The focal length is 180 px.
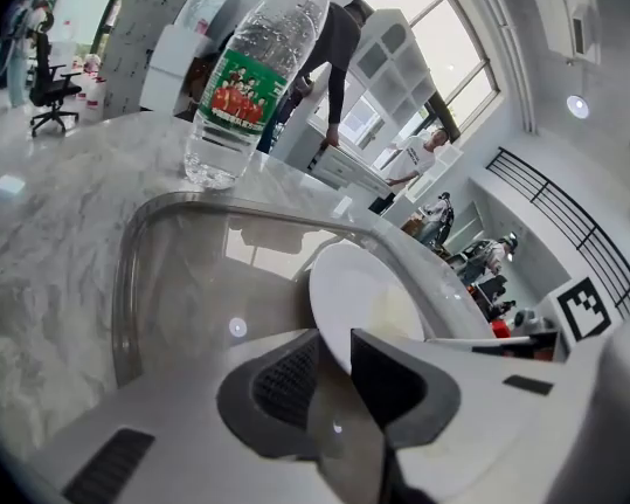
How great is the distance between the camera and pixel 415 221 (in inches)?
134.54

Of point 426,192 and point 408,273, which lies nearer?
point 408,273

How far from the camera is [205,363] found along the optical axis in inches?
3.07

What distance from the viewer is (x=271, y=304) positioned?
124mm

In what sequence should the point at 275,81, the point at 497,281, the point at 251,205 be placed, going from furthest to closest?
the point at 497,281, the point at 251,205, the point at 275,81

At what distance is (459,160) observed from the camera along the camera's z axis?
2.008m

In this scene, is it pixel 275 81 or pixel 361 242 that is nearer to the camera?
pixel 275 81

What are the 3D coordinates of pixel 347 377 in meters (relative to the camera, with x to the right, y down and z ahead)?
(0.022, 0.094, 0.116)

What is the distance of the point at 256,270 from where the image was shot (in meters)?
0.135

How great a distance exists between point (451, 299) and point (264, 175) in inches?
21.29

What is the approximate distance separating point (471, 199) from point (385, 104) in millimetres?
5016

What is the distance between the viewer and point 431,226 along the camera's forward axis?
3519 mm

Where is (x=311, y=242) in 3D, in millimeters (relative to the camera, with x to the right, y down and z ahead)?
(-4, -11, 202)

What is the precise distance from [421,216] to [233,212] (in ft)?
14.080

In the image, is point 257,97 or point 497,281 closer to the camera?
point 257,97

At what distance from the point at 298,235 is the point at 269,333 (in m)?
0.113

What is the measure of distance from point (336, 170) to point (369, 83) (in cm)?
80.2

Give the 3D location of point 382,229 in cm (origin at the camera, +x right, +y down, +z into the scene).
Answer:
(16.5, -5.4, 40.5)

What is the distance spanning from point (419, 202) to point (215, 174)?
3.094m

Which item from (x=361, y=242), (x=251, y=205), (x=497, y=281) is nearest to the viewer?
(x=251, y=205)

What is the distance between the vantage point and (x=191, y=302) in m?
0.093

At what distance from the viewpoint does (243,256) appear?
13.7cm

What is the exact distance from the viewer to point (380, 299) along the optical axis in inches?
6.73
